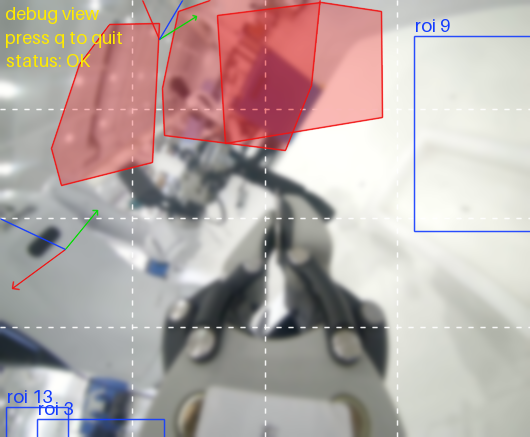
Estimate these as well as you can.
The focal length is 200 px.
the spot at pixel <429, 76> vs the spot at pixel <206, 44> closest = spot at pixel <429, 76>
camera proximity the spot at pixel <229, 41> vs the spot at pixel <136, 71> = spot at pixel <136, 71>
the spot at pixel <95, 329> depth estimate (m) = 0.32
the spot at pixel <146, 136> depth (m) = 5.50
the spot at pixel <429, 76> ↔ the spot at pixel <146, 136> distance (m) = 6.70
